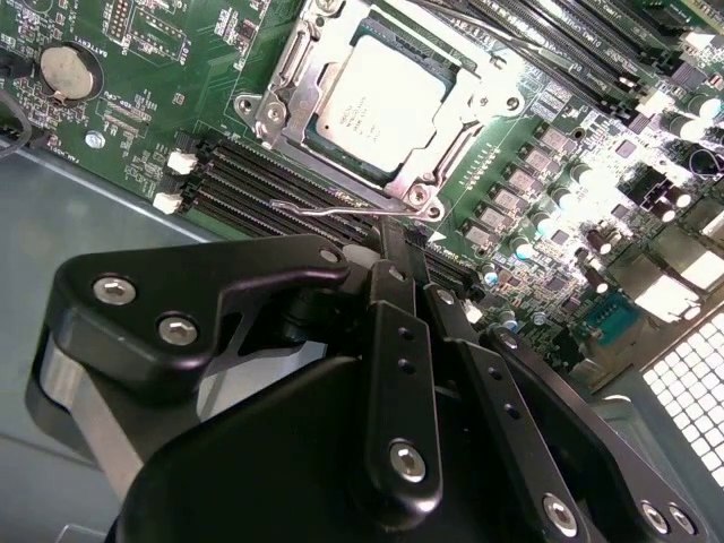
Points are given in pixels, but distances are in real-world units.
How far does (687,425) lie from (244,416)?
189mm

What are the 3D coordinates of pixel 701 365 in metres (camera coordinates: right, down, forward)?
(0.141, 0.040, 0.183)

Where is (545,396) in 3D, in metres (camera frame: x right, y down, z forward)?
(0.043, 0.029, 0.103)

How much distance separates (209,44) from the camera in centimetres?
17.4

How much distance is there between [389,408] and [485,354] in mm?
37

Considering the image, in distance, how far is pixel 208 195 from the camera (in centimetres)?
20.3

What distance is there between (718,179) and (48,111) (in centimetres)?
29.2

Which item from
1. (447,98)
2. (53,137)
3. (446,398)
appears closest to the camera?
(446,398)

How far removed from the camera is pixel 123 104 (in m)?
0.187

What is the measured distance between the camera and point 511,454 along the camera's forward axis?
0.073 meters

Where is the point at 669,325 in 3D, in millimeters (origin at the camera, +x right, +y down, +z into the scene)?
(141, 26, 202)

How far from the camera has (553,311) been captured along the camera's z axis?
0.767ft

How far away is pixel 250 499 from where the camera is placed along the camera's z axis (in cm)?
5.7

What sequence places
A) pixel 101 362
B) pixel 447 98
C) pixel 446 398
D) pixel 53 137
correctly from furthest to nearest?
pixel 53 137 > pixel 447 98 > pixel 446 398 > pixel 101 362

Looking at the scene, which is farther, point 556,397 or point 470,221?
point 470,221

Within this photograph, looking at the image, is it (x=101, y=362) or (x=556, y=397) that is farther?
(x=556, y=397)

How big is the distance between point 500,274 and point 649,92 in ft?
0.317

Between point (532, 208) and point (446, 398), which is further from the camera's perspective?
point (532, 208)

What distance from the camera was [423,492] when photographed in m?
0.061

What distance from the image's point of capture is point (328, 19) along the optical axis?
0.537 ft

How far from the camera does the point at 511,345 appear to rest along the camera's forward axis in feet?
0.385

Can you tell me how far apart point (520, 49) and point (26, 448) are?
1.076ft

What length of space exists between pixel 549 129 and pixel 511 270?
71mm
